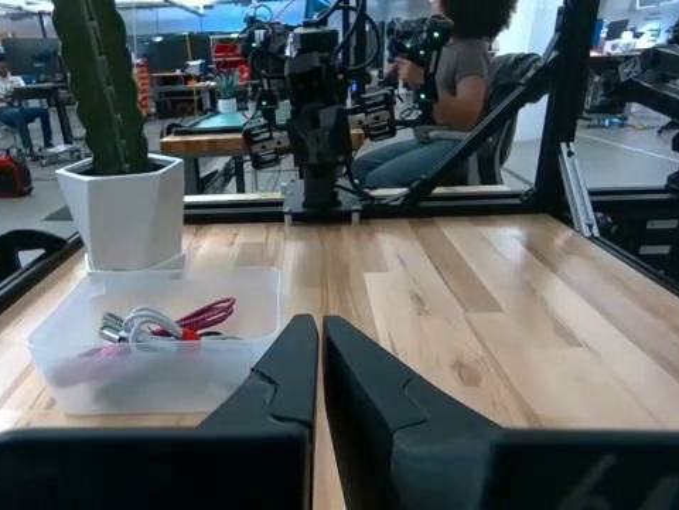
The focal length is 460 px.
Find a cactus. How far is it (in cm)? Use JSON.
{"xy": [96, 57], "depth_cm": 48.7}
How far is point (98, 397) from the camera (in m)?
0.352
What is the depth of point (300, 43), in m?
0.572
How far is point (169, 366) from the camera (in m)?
0.336
